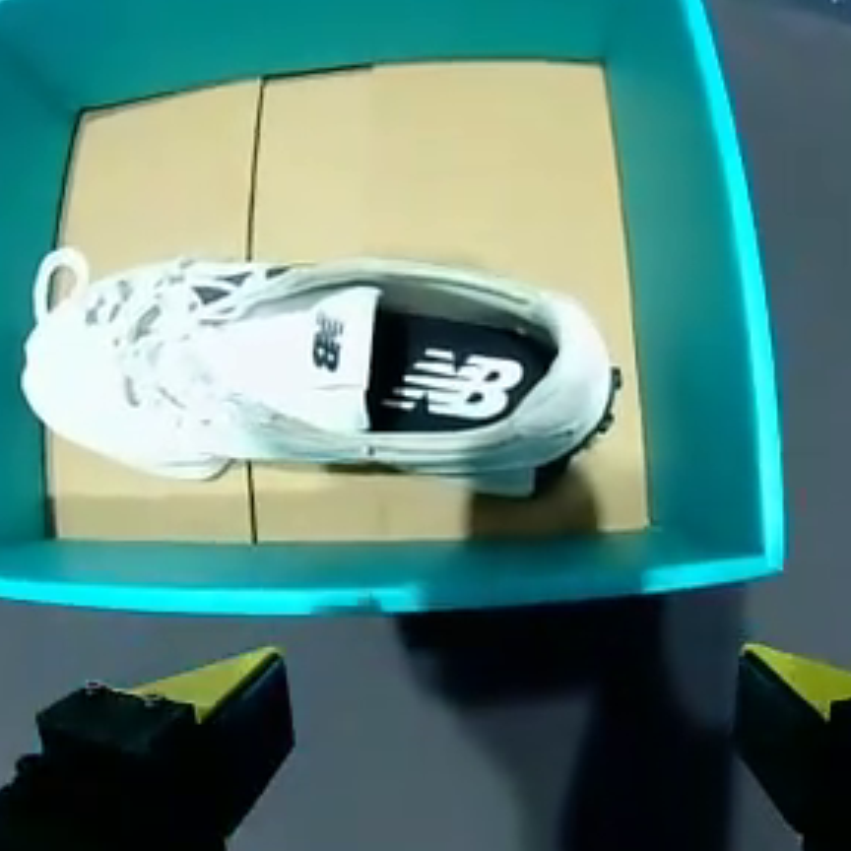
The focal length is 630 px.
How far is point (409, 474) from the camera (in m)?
0.32
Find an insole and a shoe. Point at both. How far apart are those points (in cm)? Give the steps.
Insole: pixel (435, 373), depth ≈ 27.9 cm
Shoe: pixel (181, 367), depth ≈ 23.0 cm
Difference across the image ≈ 10.0 cm
Depth difference = 27.9 - 23.0 = 4.9 cm
Distance = √(difference across the image² + depth difference²) = √(10.0² + 4.9²) = 11.1 cm
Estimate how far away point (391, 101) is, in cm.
32.9
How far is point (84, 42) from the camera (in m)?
0.24
